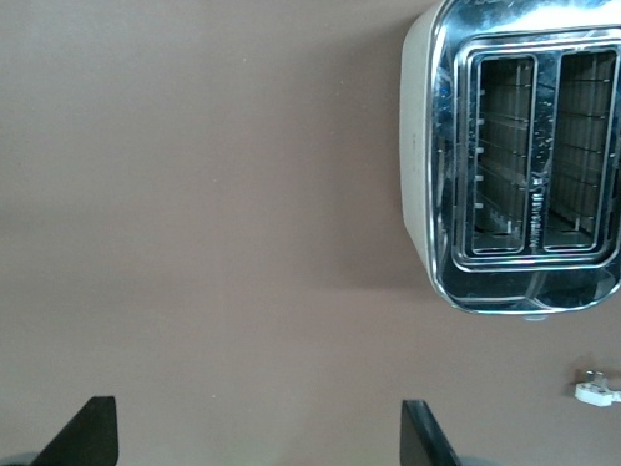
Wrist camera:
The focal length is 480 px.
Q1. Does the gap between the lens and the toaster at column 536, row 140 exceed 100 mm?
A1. Yes.

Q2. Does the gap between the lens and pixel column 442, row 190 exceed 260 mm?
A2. Yes.

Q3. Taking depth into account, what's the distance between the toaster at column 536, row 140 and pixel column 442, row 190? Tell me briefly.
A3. Just about 72 mm.

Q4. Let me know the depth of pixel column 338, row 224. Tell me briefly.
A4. 554 mm, roughly.

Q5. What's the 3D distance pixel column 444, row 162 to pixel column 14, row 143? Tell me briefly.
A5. 479 mm

